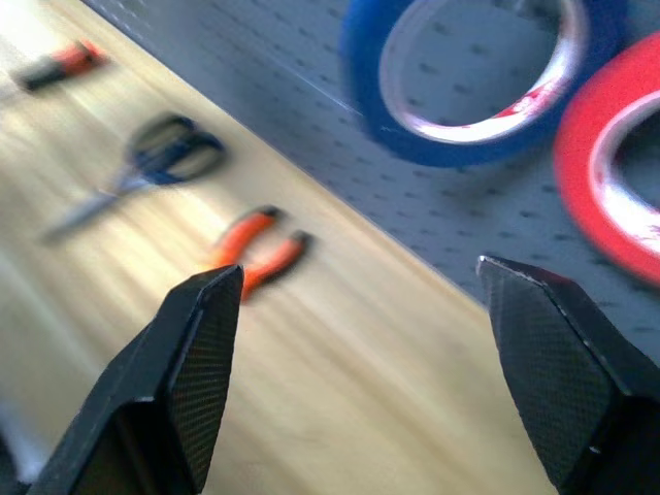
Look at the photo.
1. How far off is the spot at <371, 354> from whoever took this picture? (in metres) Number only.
0.31
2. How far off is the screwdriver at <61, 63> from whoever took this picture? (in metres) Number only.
0.46
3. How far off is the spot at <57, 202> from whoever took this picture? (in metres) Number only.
0.35
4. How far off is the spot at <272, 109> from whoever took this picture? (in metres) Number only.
0.40
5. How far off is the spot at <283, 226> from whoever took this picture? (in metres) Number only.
0.36
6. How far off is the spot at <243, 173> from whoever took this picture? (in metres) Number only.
0.39
